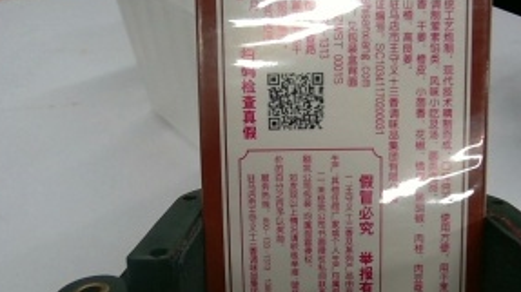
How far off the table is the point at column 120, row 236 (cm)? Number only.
0
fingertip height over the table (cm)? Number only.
8
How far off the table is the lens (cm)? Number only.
17
